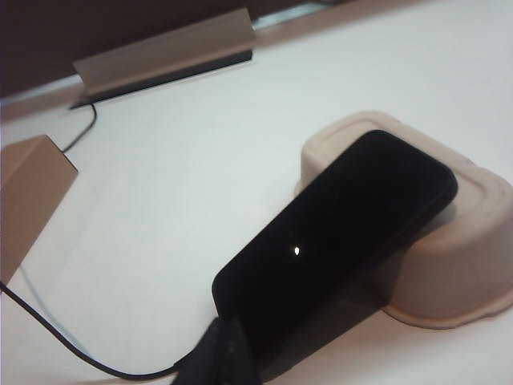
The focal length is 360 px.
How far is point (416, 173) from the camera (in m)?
0.210
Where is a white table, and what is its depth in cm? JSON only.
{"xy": [200, 160], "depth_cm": 43.2}
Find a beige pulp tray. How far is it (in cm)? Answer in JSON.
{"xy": [458, 273], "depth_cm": 20.5}
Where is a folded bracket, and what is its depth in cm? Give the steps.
Pixel: (161, 57)
Opposite edges: (84, 85), (254, 31)
Apparent size = √((254 − 84)² + (85 − 31)²) = 178 px
True size ≈ 37.4 cm
Depth = focal length × true size ÷ apparent size = 360 × 37.4 ÷ 178 = 75.6 cm
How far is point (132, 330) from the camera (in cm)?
28.0
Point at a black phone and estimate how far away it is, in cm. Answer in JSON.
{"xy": [337, 240], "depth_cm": 21.7}
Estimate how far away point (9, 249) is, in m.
0.377
